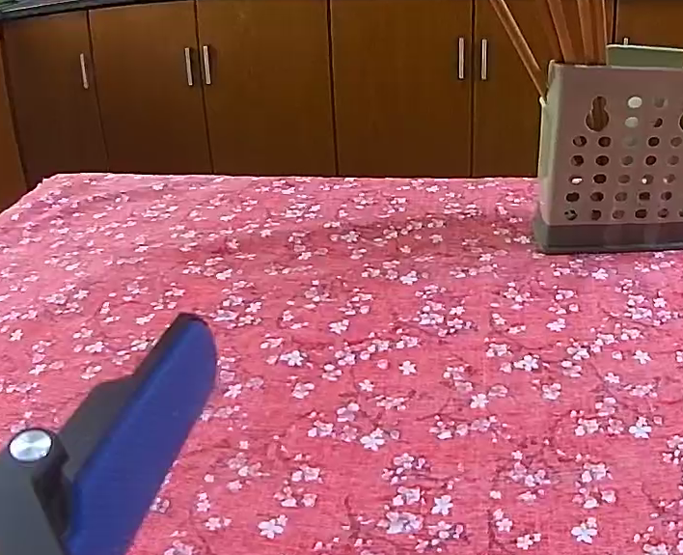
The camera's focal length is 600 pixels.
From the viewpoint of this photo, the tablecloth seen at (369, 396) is 31.2 centimetres away.
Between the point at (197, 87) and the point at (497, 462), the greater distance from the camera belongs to the point at (197, 87).
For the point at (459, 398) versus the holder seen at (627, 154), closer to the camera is the point at (459, 398).
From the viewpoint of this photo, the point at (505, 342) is 33.7 centimetres away.
